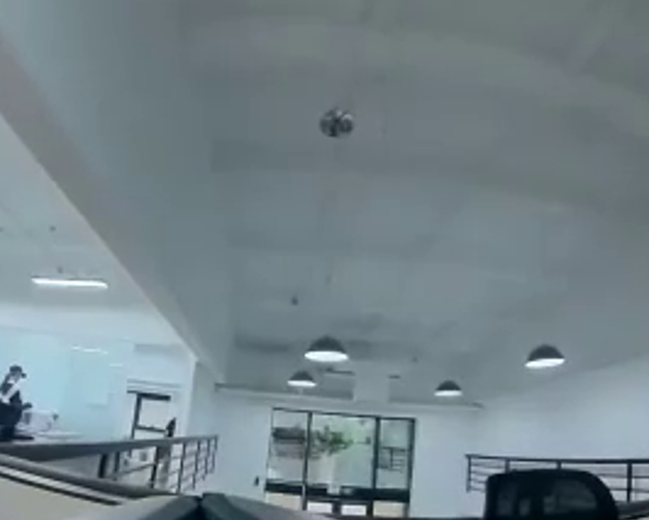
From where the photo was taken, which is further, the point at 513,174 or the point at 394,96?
the point at 513,174

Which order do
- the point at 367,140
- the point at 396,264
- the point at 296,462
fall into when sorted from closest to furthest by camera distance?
the point at 367,140
the point at 396,264
the point at 296,462

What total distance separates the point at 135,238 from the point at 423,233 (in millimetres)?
3371

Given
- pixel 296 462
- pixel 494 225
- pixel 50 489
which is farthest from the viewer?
pixel 296 462

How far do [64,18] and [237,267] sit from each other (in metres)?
4.247

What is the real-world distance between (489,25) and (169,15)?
202.8 centimetres

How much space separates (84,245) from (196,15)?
12.546 ft

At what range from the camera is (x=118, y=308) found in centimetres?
499.6

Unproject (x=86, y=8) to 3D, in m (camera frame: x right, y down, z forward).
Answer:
(-0.844, -1.046, 1.138)

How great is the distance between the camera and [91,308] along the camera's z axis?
489.0 centimetres

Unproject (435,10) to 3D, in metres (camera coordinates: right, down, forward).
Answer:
(0.777, -1.572, 2.261)

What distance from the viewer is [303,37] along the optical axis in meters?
2.396

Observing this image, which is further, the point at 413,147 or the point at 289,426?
the point at 289,426

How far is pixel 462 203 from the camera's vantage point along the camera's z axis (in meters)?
3.977

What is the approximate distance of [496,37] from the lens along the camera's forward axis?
2.404 m

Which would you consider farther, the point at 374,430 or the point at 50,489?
the point at 374,430

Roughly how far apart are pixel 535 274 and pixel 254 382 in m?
4.778

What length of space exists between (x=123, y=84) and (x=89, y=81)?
33.3cm

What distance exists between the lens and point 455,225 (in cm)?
431.9

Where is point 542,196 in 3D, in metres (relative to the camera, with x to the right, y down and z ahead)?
(2.249, -0.675, 3.807)

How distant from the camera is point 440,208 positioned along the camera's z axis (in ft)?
13.335

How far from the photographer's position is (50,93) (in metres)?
0.991

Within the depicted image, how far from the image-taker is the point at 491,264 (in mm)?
5000
